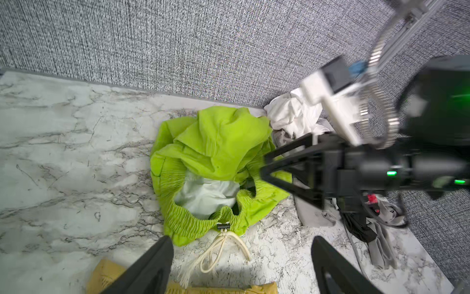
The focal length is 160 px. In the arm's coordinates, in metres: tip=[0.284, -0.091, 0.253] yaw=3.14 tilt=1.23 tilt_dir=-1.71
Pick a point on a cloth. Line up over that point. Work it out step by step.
Cloth: at (217, 144)
Going straight down, the gripper lands at: (184, 287)
Error right in the image ≈ -0.001 m
Error up in the image ≈ 0.158 m
Image right, in the arm's axes = (cos(yaw), sin(yaw)) = (cos(3.14), sin(3.14)) = (-1.000, 0.002)
Image up, in the arm's axes = (-sin(yaw), cos(yaw)) = (-0.002, -1.000)
Move = error right × image right + error up × image up = -0.001 × (-1.000, 0.002) + 0.158 × (-0.002, -1.000) = (0.001, -0.158) m
Target = tip + move = (0.284, -0.091) + (0.001, -0.158) = (0.285, -0.249) m
Length of the move = √(0.001² + (-0.158)²) = 0.158 m
Lined up to begin with (within 0.02 m)? 0.158 ≥ 0.02, so no
